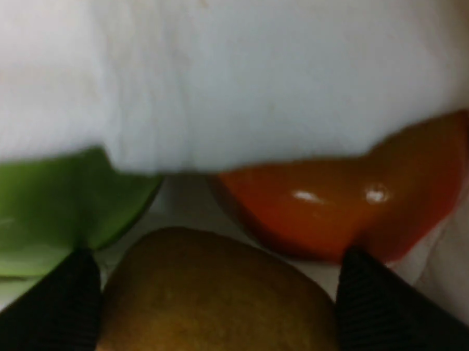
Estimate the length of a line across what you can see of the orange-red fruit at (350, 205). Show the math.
Actual span: about 5.2 cm
Endpoints: (251, 231), (463, 176)
Apparent span = sqrt((463 - 251)^2 + (231 - 176)^2) = 219 px
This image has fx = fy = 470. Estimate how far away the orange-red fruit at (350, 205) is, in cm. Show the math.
Distance from the camera = focal length * actual span / apparent span = 470 * 5.2 / 219 = 11.2 cm
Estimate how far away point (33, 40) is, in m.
0.093
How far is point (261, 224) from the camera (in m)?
0.115
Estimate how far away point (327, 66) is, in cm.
9.8
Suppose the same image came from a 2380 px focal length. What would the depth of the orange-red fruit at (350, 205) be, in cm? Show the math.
Distance from the camera = focal length * actual span / apparent span = 2380 * 5.2 / 219 = 56.5 cm
